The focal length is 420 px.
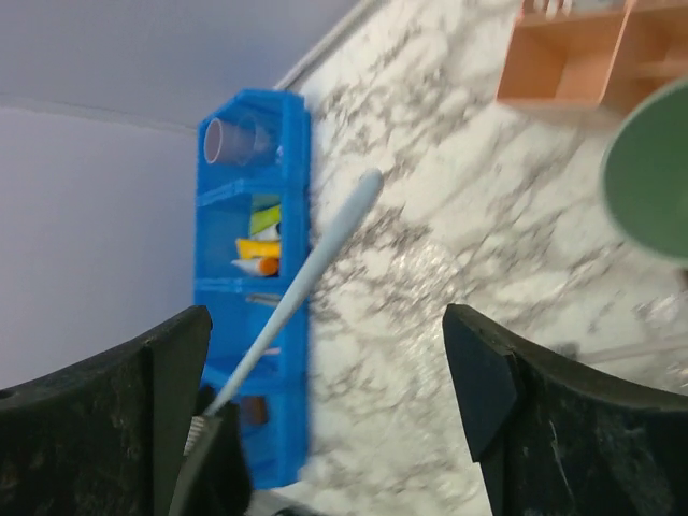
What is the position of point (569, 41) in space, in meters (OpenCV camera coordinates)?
(0.177, -0.173, 0.331)

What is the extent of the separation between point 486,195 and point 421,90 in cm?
16.7

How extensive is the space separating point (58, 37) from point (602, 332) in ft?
2.643

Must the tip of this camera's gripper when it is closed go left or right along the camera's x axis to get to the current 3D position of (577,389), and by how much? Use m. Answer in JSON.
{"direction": "right", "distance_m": 0.047}

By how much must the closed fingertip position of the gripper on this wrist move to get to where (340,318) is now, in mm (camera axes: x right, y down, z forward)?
(-2, 68, 475)

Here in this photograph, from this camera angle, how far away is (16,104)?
2.476 feet

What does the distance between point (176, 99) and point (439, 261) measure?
0.628 meters

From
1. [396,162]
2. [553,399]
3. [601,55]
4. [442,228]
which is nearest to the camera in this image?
[553,399]

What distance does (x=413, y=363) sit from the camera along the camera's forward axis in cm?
51.2

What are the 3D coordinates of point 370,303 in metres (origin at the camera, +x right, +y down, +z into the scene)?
(0.033, 0.059, 0.574)

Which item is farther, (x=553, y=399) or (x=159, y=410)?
(x=159, y=410)

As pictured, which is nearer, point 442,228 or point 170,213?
point 442,228

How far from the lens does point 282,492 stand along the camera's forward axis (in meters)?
0.713

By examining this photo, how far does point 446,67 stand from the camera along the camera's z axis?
48.7 cm

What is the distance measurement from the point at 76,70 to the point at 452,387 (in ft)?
2.524

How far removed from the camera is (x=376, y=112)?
578mm

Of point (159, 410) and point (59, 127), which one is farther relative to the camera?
point (59, 127)

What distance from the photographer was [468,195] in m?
0.460

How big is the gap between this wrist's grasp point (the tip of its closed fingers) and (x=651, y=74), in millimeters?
288

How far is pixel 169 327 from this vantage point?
116 millimetres

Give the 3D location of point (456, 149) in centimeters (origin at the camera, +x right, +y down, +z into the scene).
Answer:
(12.4, -12.3, 47.3)

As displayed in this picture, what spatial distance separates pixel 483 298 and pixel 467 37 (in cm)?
28.9

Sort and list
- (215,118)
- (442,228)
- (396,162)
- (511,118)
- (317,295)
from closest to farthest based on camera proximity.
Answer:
(511,118)
(442,228)
(396,162)
(317,295)
(215,118)

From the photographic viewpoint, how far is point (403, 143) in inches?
21.11

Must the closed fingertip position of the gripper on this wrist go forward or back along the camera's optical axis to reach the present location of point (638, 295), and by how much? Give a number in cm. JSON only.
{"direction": "forward", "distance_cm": 18.3}

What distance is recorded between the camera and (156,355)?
101mm
